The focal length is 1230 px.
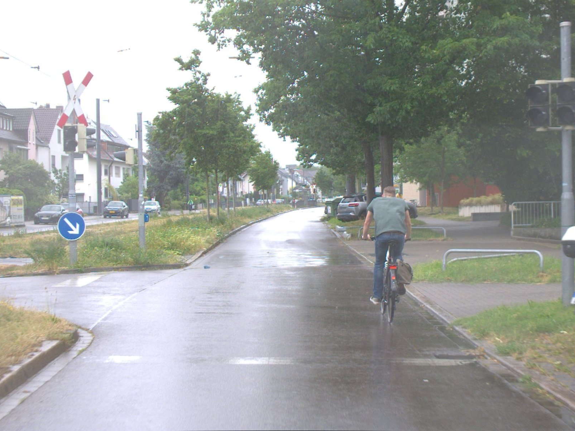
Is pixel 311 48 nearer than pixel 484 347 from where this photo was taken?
No

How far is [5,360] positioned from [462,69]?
31855mm

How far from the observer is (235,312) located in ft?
54.5

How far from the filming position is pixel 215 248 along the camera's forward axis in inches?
1401

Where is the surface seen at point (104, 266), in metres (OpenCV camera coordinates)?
(-3.86, 1.07, 25.86)

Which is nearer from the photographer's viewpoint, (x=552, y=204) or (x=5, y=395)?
(x=5, y=395)

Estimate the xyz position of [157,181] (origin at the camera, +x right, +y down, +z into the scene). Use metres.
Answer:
(-2.79, -0.72, 26.36)

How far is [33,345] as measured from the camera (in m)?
11.6

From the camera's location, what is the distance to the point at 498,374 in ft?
36.3

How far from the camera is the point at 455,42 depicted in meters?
40.0

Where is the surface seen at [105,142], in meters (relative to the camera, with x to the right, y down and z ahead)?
(-3.87, -1.55, 26.20)

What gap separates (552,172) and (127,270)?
22.4 metres

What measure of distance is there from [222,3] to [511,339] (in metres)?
34.8

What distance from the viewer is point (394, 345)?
15110mm

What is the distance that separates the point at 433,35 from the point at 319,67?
4.29m

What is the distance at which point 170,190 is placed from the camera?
1038 inches

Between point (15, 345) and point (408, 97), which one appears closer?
point (15, 345)

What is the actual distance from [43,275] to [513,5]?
22.2 m

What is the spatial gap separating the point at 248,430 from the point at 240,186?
193 ft

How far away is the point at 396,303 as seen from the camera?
1513 cm

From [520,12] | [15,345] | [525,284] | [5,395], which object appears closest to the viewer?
[5,395]

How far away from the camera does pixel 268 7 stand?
42.2 meters

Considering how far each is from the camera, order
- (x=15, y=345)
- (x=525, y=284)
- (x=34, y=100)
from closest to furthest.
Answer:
(x=15, y=345) → (x=525, y=284) → (x=34, y=100)
